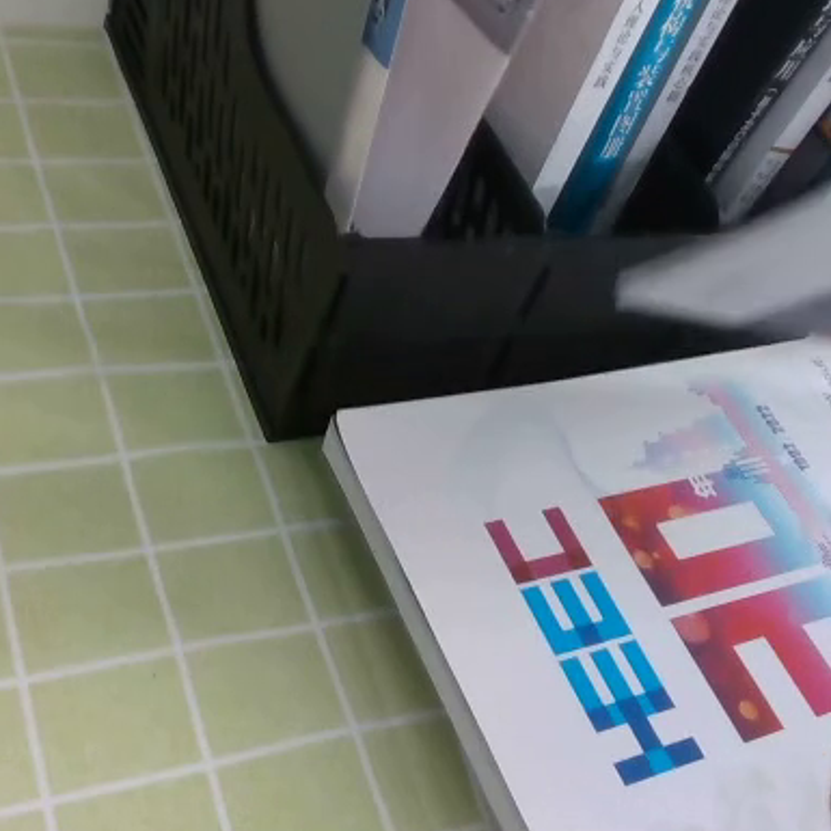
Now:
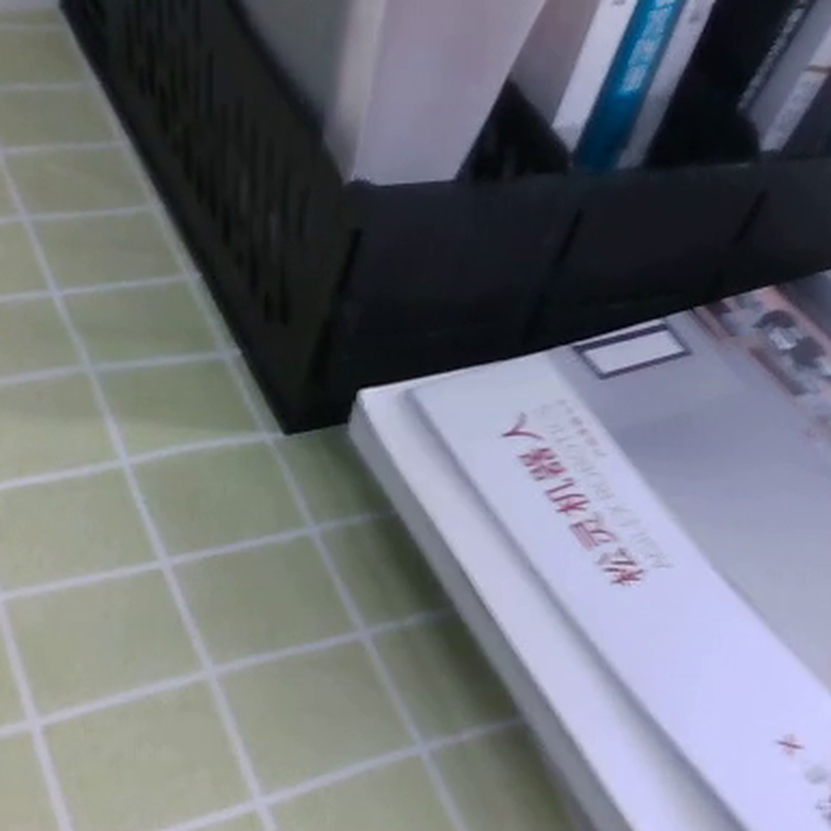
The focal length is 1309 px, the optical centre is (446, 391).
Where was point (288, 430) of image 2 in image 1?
[270, 438]
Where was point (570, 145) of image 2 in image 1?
[547, 206]
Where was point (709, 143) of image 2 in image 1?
[676, 210]
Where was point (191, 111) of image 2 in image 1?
[211, 143]
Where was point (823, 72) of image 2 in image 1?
[785, 153]
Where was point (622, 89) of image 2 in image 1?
[601, 157]
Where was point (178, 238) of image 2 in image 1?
[192, 253]
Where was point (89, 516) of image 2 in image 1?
[87, 503]
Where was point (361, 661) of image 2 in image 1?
[314, 652]
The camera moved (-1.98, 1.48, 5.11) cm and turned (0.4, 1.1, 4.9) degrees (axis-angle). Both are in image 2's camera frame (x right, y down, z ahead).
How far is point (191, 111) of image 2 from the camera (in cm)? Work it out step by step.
In image 1: (211, 143)
Lens distortion: small
With the camera's turn undone = (211, 143) rotated by (-0.4, -1.1, -4.9) degrees = (165, 174)
Shift in y = 174 - 111 = 63 px
Pixels from centre = 174 - 391 = -217 px
Depth = (focal length * move down - pixels from centre * move ahead) / shift = (1309 * 1.48 - (-217) * 5.11) / 63 = (1937.32 - (-1108.87)) / 63 = 3046.19 / 63 = 48.4 cm
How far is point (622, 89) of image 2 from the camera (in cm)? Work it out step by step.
In image 1: (601, 157)
Lens distortion: small
With the camera's turn undone = (601, 157) rotated by (-0.4, -1.1, -4.9) degrees = (555, 156)
Shift in x = 555 - 622 = -67 px
Pixels from centre = 555 - 446 = 109 px
Depth = (focal length * move right - pixels from centre * move ahead) / shift = (1309 * (-1.98) - 109 * 5.11) / (-67) = (-2591.82 - 556.99) / (-67) = -3148.81 / (-67) = 47.0 cm
